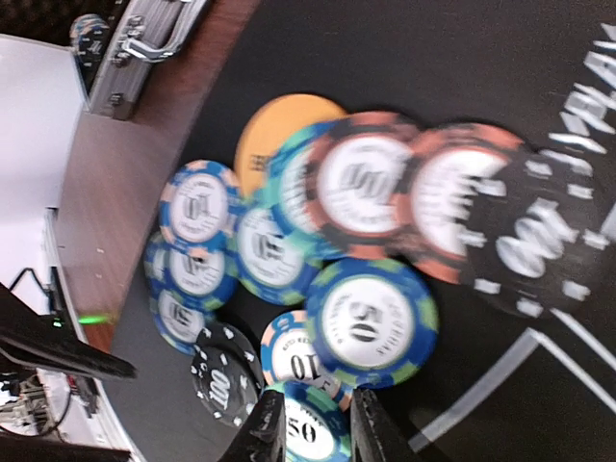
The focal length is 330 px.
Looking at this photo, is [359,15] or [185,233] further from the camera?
[185,233]

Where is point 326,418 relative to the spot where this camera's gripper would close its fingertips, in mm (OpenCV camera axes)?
(3, 5, -1)

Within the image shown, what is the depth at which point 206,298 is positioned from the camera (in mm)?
123

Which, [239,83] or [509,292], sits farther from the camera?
[239,83]

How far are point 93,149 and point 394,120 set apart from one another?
28.5cm

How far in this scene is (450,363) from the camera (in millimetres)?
77

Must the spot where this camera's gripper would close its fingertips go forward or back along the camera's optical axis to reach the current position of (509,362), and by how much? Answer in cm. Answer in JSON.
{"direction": "back", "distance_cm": 2.5}

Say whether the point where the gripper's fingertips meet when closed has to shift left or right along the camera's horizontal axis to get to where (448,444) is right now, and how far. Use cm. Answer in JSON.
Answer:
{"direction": "right", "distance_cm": 3.7}

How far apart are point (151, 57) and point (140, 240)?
0.109 m

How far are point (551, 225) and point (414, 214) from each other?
0.114 ft

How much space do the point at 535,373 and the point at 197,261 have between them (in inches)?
4.79

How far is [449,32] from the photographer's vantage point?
0.246ft

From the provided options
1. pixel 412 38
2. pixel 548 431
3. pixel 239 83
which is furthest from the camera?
pixel 239 83

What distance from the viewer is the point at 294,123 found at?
103mm

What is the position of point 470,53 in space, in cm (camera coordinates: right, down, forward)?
(4.2, -4.7, 7.2)

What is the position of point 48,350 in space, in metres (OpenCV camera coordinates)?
(-0.095, 0.044, 0.086)

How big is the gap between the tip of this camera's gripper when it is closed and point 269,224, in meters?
0.060

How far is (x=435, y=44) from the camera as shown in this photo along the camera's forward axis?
0.078 meters

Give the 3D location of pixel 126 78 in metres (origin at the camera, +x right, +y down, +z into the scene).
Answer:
(-0.121, -0.098, 0.175)

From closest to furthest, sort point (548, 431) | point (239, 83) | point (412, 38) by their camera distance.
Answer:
point (548, 431)
point (412, 38)
point (239, 83)

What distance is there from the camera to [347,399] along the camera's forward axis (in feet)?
0.302

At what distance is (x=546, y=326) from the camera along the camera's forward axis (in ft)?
0.207

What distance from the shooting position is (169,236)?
0.130 m

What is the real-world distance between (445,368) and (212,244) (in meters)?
0.091

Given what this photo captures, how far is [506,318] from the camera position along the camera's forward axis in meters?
0.069

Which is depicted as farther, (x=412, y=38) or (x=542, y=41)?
(x=412, y=38)

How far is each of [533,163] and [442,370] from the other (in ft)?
0.190
